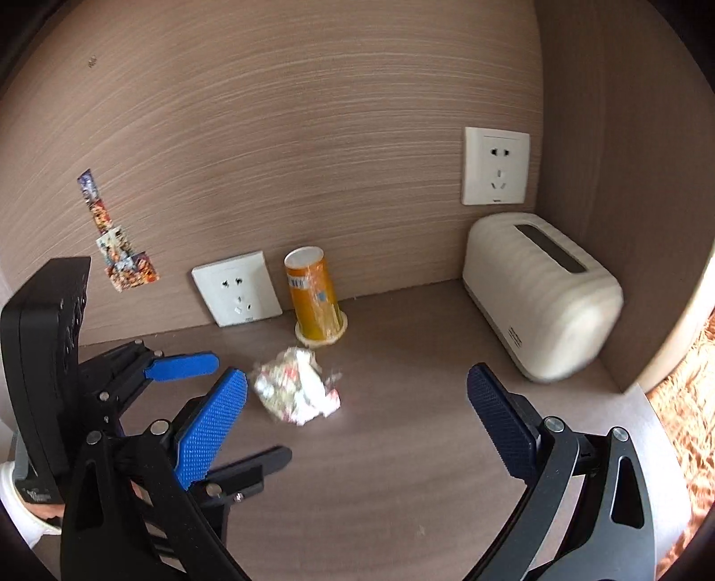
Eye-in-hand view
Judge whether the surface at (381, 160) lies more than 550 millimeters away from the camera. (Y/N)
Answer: N
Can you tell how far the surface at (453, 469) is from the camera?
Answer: 163 millimeters
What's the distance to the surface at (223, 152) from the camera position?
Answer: 203 millimeters
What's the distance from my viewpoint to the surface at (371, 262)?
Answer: 301 millimeters
